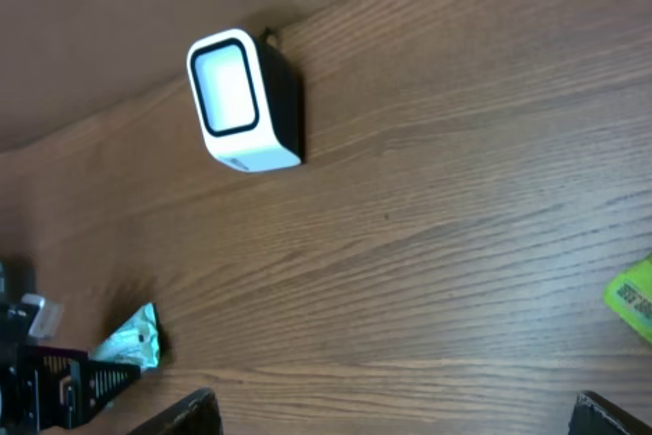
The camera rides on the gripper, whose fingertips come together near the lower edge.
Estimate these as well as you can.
I need to move sideways to line up with the white rounded barcode scanner, and the move is 14.3 cm left.
Seen from the wrist camera, the white rounded barcode scanner sits off the gripper axis vertically, at 4.1 cm up.
